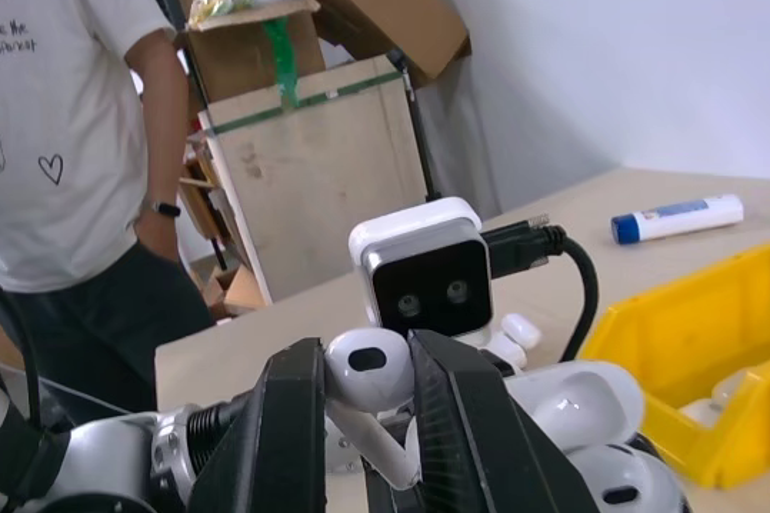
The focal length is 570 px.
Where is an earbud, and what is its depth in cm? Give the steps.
Pixel: (369, 362)
Endpoints: (367, 327), (371, 413)
Span in pixels = sqrt((371 - 367)**2 + (413 - 327)**2) = 86 px
Real span ~ 1.5 cm
Depth = focal length * real span / span in pixels = 570 * 1.5 / 86 = 9.9 cm
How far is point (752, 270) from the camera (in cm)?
40.1
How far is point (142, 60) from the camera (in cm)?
87.8
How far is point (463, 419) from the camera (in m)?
0.070
